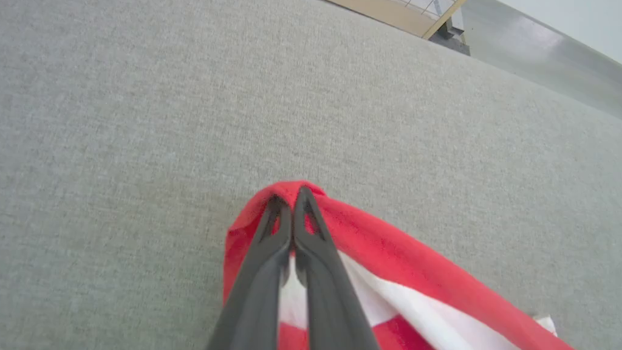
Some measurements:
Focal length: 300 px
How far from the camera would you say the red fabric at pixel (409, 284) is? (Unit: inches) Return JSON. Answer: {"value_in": 6.6}
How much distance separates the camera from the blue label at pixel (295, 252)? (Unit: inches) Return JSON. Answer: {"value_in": null}
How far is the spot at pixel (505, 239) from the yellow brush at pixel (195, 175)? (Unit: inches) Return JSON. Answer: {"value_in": null}
